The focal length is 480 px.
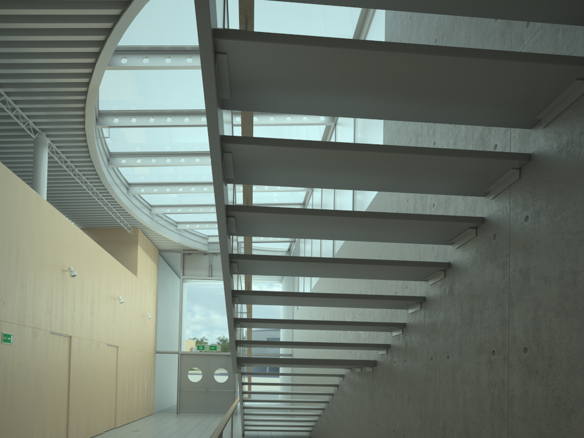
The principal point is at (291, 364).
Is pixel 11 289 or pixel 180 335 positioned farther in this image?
pixel 180 335

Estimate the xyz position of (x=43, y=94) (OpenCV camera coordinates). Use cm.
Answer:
(-353, -382, 687)

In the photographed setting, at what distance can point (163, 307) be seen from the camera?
55.1ft

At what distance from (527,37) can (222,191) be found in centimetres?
172

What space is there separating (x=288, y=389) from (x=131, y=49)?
38.7ft

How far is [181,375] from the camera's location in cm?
1681

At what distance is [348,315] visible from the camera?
6.96 m

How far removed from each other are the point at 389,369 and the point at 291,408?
4387 mm

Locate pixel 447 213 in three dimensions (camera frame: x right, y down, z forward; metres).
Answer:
(1.10, -1.06, 3.42)

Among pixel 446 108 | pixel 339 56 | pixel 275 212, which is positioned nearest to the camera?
pixel 339 56

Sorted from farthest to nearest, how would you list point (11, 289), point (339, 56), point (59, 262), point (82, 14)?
point (59, 262) > point (11, 289) > point (82, 14) > point (339, 56)

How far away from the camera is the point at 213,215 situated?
575 inches

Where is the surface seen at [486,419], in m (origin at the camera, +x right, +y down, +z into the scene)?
(1.11, 0.32, 2.78)

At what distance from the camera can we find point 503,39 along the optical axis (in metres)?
2.68

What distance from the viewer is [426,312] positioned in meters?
3.78

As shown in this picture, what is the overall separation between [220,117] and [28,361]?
6.31 m

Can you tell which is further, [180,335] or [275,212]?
[180,335]

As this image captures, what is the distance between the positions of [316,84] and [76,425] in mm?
8701

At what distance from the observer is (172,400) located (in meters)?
16.7

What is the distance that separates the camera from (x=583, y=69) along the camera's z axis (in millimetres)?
1923

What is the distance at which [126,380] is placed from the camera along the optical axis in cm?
1287

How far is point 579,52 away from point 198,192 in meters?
10.8
